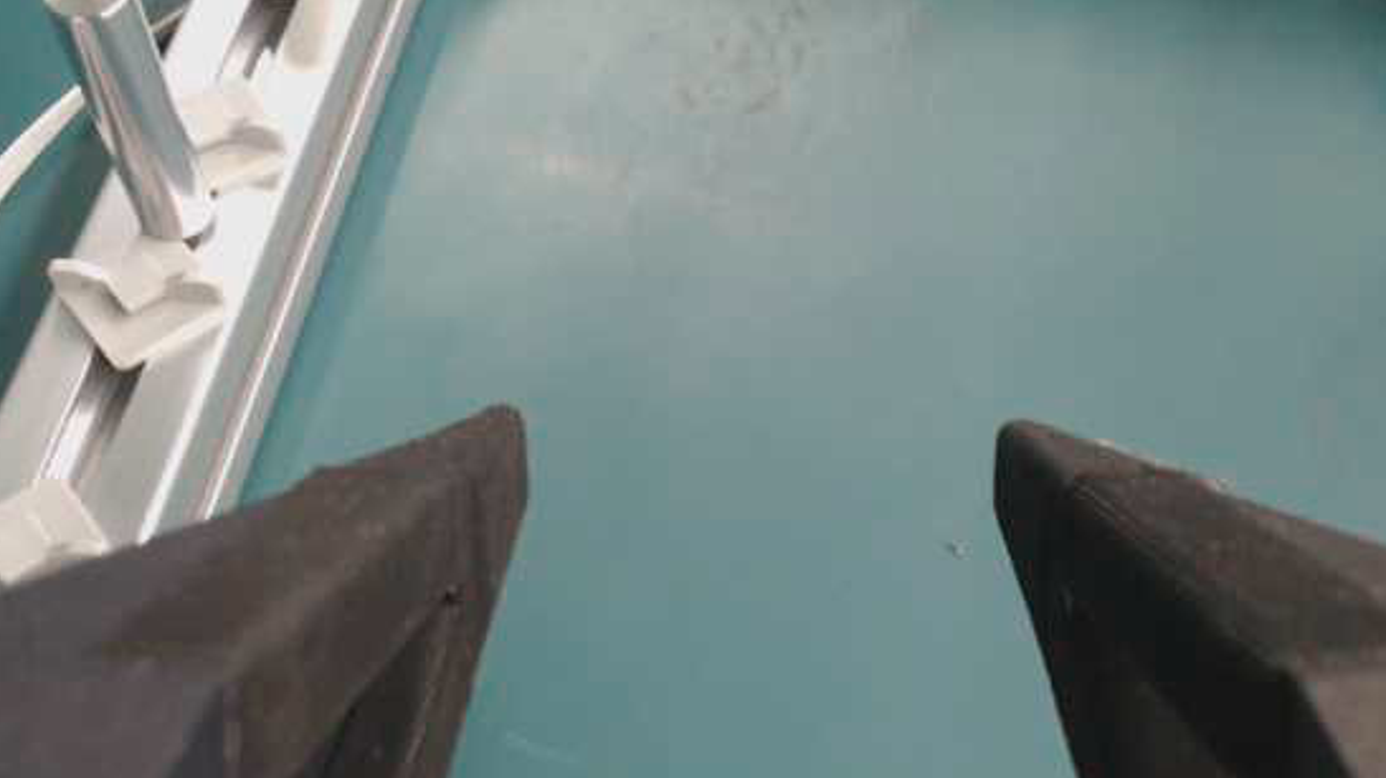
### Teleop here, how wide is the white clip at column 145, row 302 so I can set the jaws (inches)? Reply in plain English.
Just about 0.8 in.

